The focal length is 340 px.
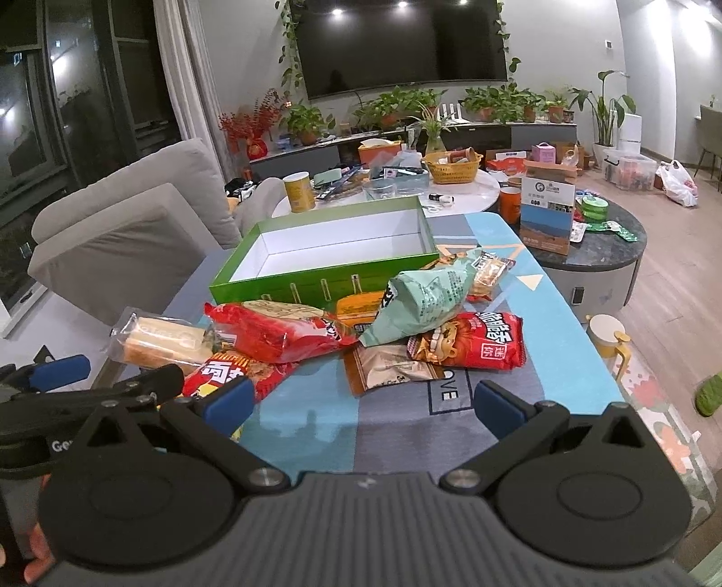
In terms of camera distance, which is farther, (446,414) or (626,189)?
(626,189)

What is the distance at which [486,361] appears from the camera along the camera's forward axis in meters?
0.271

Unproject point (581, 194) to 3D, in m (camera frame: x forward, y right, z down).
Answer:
(0.990, 0.786, -0.381)

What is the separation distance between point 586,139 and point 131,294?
335.2 cm

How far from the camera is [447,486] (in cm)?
5.4

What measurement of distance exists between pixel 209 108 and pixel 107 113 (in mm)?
911

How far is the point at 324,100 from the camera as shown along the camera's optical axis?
2254 mm

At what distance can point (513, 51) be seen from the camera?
1965 mm

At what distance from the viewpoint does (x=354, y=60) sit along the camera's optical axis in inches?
80.50

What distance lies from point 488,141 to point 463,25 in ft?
3.283

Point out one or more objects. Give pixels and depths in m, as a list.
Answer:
- red lion pack (469, 341): 0.279 m
- brown pack (393, 366): 0.289 m
- dark round side table (596, 253): 0.736 m

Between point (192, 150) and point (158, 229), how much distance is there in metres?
0.191

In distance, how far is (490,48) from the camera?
6.426ft

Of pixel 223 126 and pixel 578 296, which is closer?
pixel 578 296

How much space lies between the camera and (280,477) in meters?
0.056

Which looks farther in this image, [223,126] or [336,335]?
[223,126]

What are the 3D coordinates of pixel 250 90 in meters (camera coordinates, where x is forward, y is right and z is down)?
(2.140, -0.896, -1.630)

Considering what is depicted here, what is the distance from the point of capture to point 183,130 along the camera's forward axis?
191.8cm
